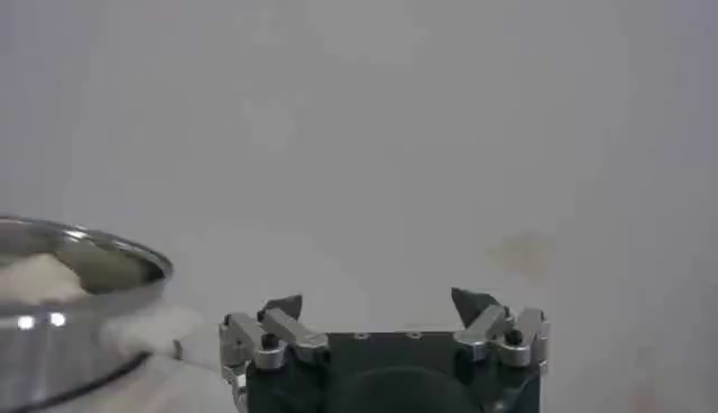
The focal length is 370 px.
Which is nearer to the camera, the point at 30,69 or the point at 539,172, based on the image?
the point at 539,172

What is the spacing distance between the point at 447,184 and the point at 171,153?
18.70 inches

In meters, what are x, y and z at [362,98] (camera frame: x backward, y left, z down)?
(-0.574, -0.002, -0.178)

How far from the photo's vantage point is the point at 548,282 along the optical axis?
0.553 meters

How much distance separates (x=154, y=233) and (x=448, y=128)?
0.533 m

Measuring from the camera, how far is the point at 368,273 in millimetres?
584

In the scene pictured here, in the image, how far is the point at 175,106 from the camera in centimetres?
63.0

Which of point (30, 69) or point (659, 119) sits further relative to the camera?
point (30, 69)

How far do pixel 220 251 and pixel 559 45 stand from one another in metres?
0.628

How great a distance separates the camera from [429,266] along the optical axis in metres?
0.573

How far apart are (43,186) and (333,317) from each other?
0.587 m

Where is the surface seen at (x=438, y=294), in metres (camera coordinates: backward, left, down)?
(-0.573, -0.120, 0.129)

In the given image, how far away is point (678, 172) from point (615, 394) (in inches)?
13.55

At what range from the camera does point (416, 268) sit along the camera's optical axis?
575mm

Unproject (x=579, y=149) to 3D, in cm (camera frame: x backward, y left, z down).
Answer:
(-54.2, -32.5, -9.2)

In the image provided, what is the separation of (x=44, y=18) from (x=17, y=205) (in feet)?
1.144

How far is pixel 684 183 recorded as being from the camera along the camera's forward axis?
528 millimetres

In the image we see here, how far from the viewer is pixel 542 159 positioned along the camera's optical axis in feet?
1.798

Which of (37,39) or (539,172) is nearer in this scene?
(539,172)

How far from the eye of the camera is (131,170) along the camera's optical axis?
0.648 meters

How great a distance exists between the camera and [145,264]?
41.1 centimetres
